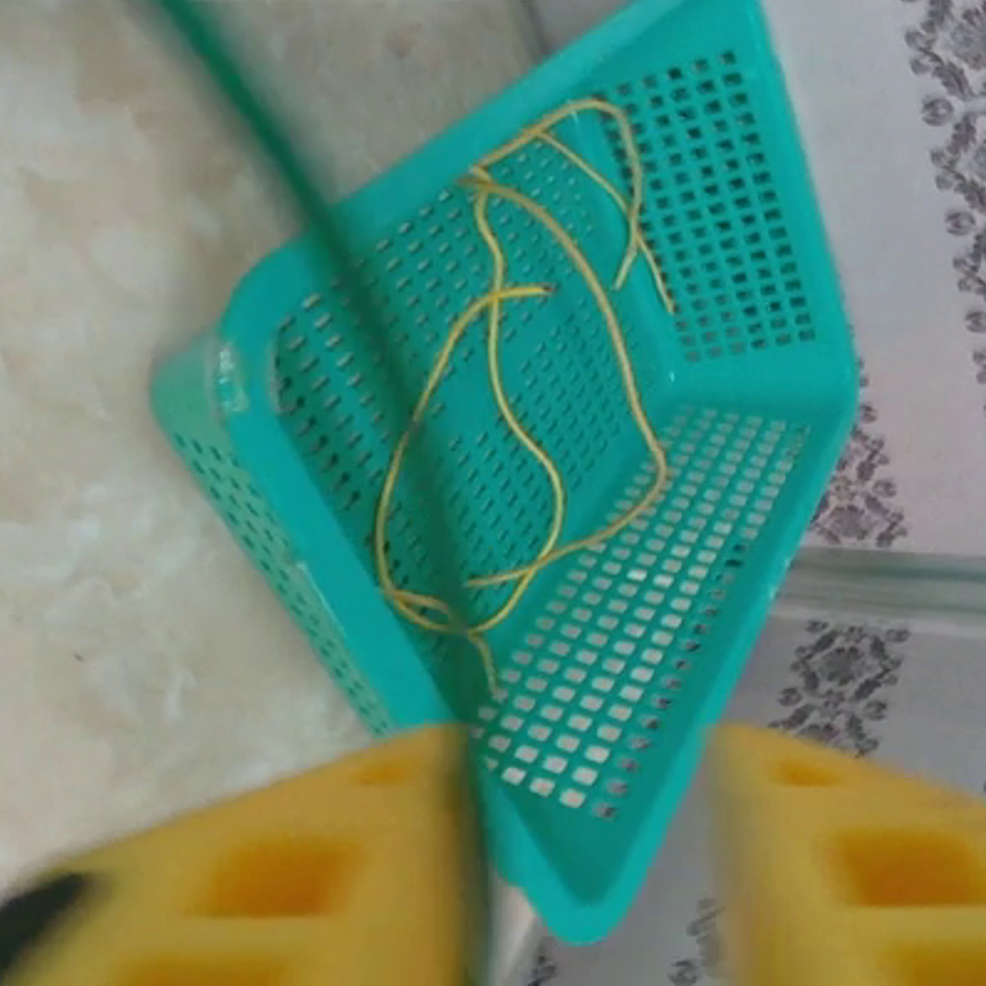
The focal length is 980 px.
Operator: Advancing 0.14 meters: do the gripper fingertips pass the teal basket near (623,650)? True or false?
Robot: false
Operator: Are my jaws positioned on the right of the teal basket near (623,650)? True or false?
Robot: false
